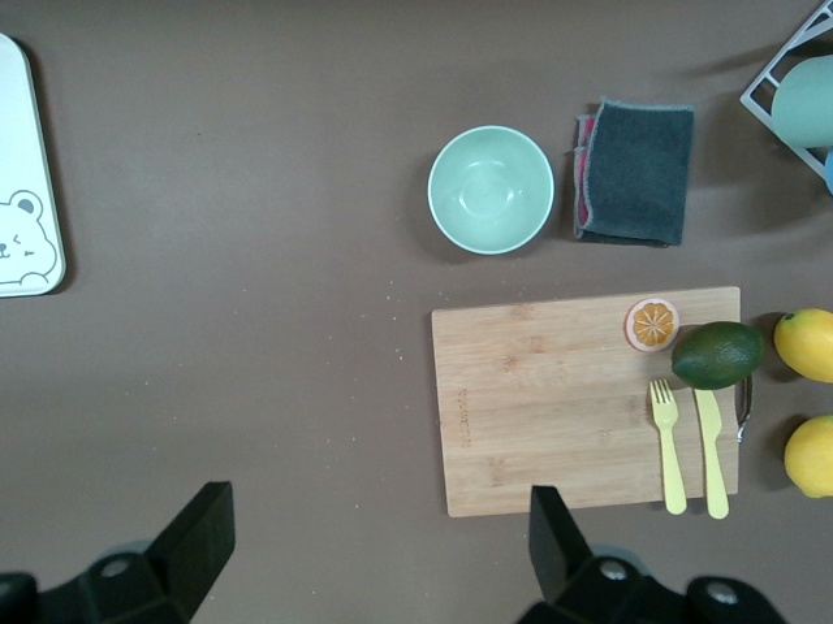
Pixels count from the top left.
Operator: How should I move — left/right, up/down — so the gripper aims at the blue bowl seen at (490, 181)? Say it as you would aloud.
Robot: Nine centimetres right, fifteen centimetres up
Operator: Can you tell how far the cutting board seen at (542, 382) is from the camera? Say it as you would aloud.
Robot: Fifty-four centimetres
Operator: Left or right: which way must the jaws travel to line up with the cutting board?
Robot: Right
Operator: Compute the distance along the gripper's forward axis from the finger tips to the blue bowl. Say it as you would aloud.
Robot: Thirty-seven centimetres
